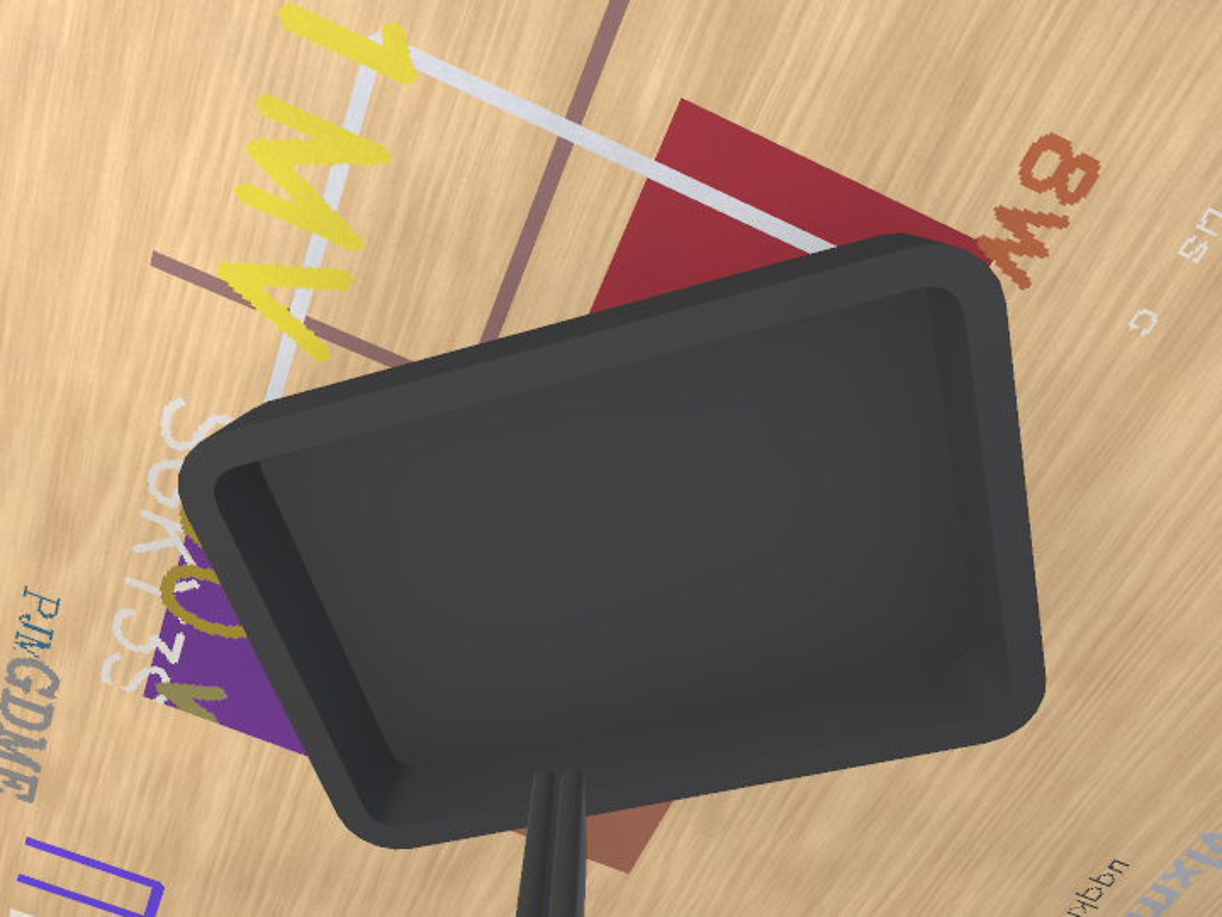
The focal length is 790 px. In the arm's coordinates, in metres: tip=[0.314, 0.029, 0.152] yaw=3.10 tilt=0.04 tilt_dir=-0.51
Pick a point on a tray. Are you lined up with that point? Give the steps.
Tray: at (644, 545)
Spot straight below the gripper: (592, 571)
Gap right in the image ≈ 0.012 m
Gap up in the image ≈ 0.006 m
Image right, in the arm's axes = (cos(yaw), sin(yaw)) = (cos(3.10), sin(3.10)) = (-0.999, 0.042)
Image up, in the arm's axes = (-sin(yaw), cos(yaw)) = (-0.042, -0.999)
Move = gap right × image right + gap up × image up = 0.012 × (-0.999, 0.042) + 0.006 × (-0.042, -0.999) = (-0.012, -0.005) m
Target = tip + move = (0.314, 0.029) + (-0.012, -0.005) = (0.302, 0.024) m
Length of the move = √((-0.012)² + (-0.005)²) = 0.013 m
Lined up (within 0.02 m)? 0.013 < 0.02, so yes
